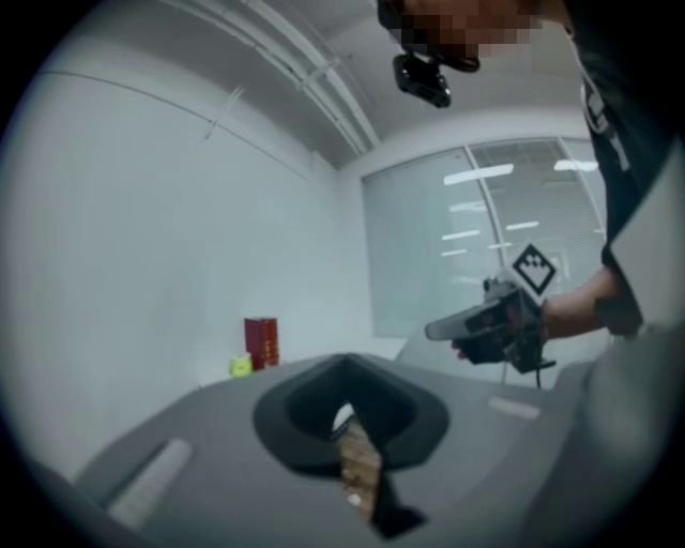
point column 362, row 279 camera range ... 1.451 meters
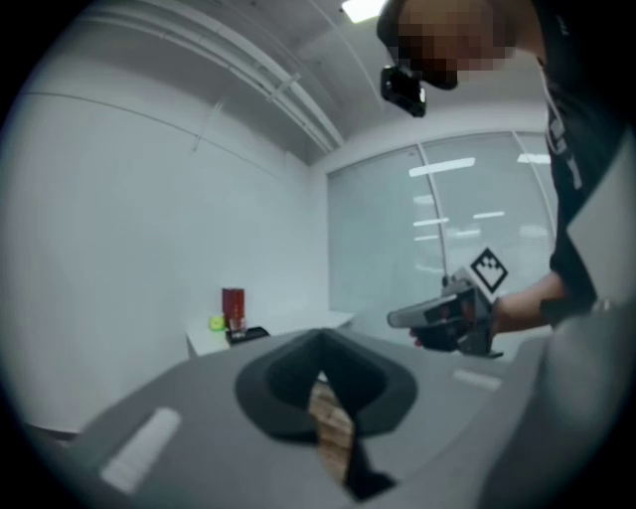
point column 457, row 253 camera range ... 0.922 meters
